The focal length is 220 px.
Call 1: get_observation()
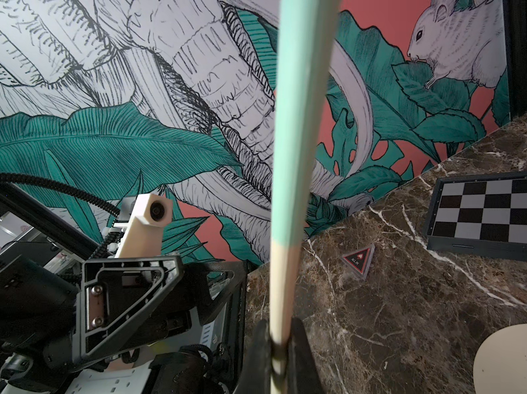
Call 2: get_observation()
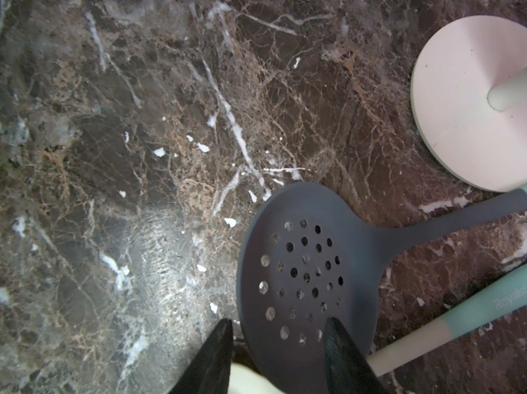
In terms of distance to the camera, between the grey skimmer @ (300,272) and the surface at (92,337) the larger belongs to the surface at (92,337).
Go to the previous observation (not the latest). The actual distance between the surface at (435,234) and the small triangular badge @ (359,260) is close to 5.3 inches.
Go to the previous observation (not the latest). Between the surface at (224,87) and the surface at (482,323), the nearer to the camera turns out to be the surface at (482,323).
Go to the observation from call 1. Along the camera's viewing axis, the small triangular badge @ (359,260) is 16.2 inches out.
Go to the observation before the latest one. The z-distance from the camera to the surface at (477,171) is 15.3 inches.
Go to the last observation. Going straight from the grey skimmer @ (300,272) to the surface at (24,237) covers 7.1 inches.
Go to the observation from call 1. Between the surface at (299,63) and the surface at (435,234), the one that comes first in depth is the surface at (299,63).
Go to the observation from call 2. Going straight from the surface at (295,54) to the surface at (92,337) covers 9.1 inches.
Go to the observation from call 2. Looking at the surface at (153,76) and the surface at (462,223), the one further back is the surface at (153,76).
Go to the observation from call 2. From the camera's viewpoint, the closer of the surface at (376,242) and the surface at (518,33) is the surface at (376,242).
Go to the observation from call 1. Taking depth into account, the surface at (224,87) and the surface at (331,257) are 15.1 inches apart.
